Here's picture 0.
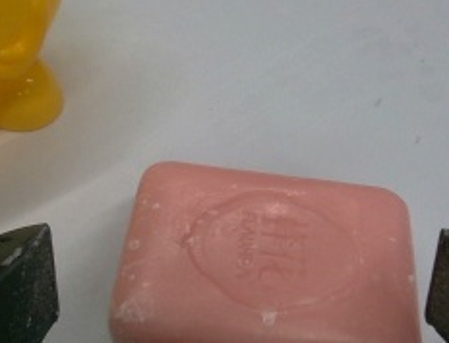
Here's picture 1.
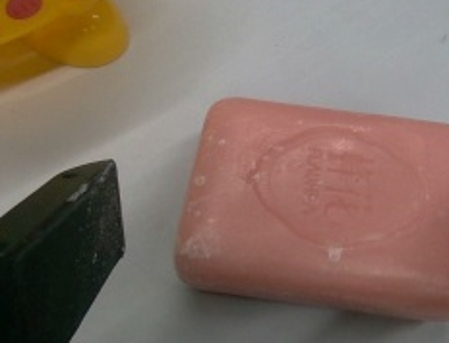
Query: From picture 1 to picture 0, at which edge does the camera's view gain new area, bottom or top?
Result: Top.
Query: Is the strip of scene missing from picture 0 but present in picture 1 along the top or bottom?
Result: Bottom.
